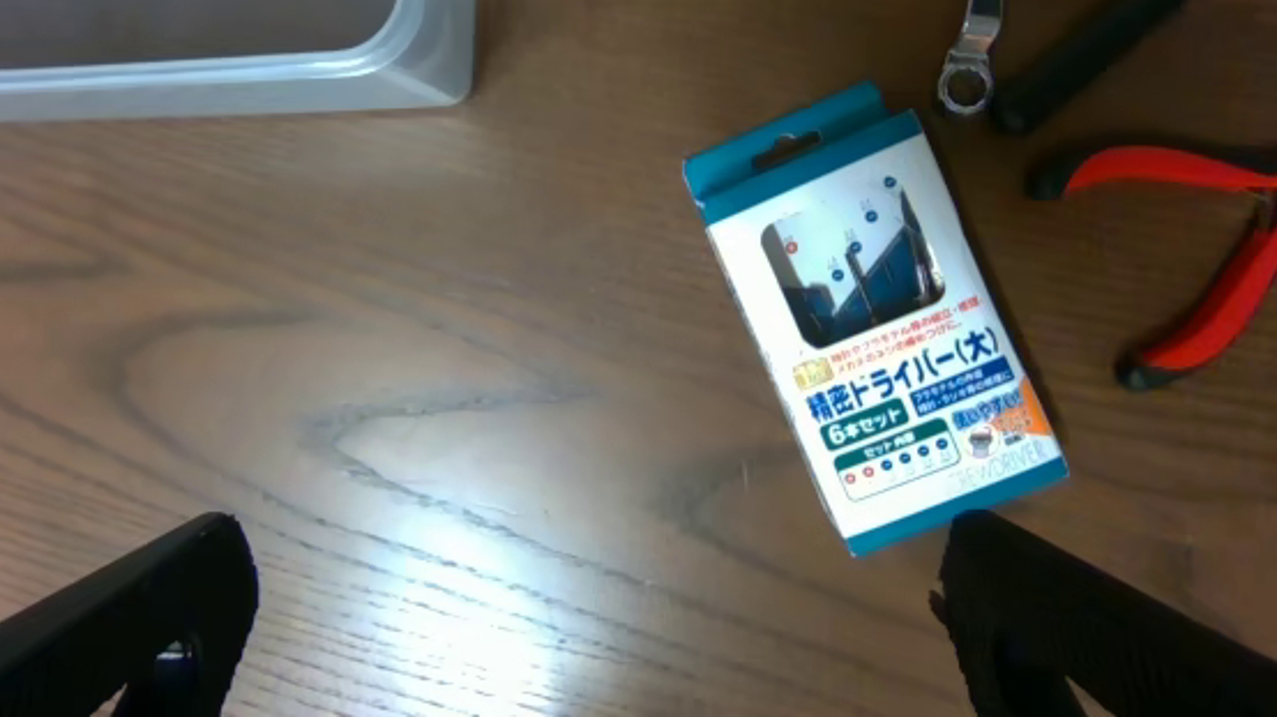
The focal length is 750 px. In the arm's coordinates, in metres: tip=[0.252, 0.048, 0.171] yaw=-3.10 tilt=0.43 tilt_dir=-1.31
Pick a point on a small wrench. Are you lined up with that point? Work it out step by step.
Small wrench: at (983, 3)
Going straight down, the gripper lands at: (634, 390)
Error right in the image ≈ 0.118 m
Error up in the image ≈ 0.136 m
Image right, in the arm's axes = (cos(yaw), sin(yaw)) = (cos(-3.10), sin(-3.10)) = (-0.999, -0.042)
Image up, in the arm's axes = (-sin(yaw), cos(yaw)) = (0.042, -0.999)
Move = error right × image right + error up × image up = 0.118 × (-0.999, -0.042) + 0.136 × (0.042, -0.999) = (-0.112, -0.141) m
New position = tip + move = (0.252, 0.048) + (-0.112, -0.141) = (0.140, -0.093) m
Distance to move = √((-0.112)² + (-0.141)²) = 0.180 m
Lined up (within 0.02 m)? 0.180 ≥ 0.02, so no
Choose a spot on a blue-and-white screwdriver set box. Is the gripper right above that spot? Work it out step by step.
Blue-and-white screwdriver set box: at (879, 317)
Going straight down, the gripper lands at: (634, 390)
Error right in the image ≈ 0.081 m
Error up in the image ≈ 0.030 m
Image right, in the arm's axes = (cos(yaw), sin(yaw)) = (cos(-3.10), sin(-3.10)) = (-0.999, -0.042)
Image up, in the arm's axes = (-sin(yaw), cos(yaw)) = (0.042, -0.999)
Move = error right × image right + error up × image up = 0.081 × (-0.999, -0.042) + 0.030 × (0.042, -0.999) = (-0.080, -0.033) m
New position = tip + move = (0.252, 0.048) + (-0.080, -0.033) = (0.172, 0.015) m
Distance to move = √((-0.080)² + (-0.033)²) = 0.087 m
Lined up (within 0.02 m)? 0.087 ≥ 0.02, so no
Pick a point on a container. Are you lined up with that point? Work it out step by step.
Container: at (153, 84)
Going straight down, the gripper lands at: (634, 390)
Error right in the image ≈ -0.133 m
Error up in the image ≈ 0.094 m
Image right, in the arm's axes = (cos(yaw), sin(yaw)) = (cos(-3.10), sin(-3.10)) = (-0.999, -0.042)
Image up, in the arm's axes = (-sin(yaw), cos(yaw)) = (0.042, -0.999)
Move = error right × image right + error up × image up = -0.133 × (-0.999, -0.042) + 0.094 × (0.042, -0.999) = (0.137, -0.088) m
New position = tip + move = (0.252, 0.048) + (0.137, -0.088) = (0.389, -0.040) m
Distance to move = √(0.137² + (-0.088)²) = 0.163 m
Lined up (within 0.02 m)? 0.163 ≥ 0.02, so no
